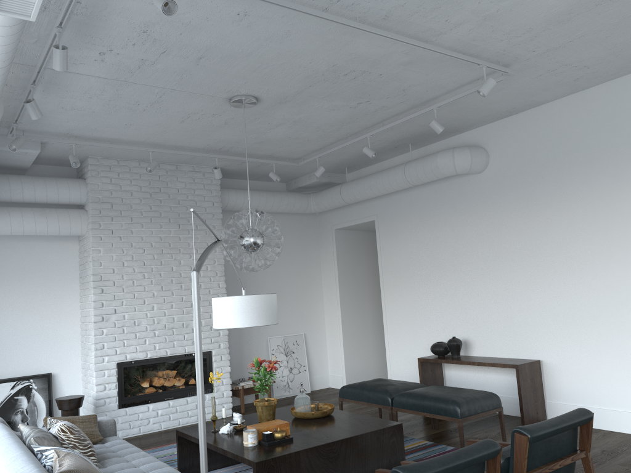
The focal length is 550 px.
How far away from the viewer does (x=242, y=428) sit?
14.3 ft

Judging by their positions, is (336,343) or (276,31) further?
(336,343)

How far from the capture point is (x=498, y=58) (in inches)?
173

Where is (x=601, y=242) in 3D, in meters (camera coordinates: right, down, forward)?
(2.69, 0.06, 5.14)

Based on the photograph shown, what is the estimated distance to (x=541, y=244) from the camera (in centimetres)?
565

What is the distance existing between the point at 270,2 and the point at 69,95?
2234mm

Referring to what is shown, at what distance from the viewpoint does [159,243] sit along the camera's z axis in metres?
6.65

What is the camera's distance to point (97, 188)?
632cm

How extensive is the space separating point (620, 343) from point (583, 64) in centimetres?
252

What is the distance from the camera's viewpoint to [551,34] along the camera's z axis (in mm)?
4033

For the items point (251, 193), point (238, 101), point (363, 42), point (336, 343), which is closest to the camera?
point (363, 42)

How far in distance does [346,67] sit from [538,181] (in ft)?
8.43

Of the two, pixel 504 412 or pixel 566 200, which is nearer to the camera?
pixel 566 200

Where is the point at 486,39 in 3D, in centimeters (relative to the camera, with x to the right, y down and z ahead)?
(127, -146, 405)

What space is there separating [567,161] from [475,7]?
8.12 ft

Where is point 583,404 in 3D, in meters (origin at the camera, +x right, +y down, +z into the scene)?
(2.59, 1.63, 5.28)

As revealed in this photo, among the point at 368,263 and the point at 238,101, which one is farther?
the point at 368,263

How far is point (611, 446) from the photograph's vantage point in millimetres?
4598

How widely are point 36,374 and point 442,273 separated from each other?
193 inches

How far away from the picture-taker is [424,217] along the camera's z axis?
22.8ft

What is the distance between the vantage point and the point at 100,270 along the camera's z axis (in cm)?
621

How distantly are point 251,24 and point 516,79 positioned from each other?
2.58 m

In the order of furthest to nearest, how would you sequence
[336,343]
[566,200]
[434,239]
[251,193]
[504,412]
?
1. [336,343]
2. [251,193]
3. [434,239]
4. [504,412]
5. [566,200]
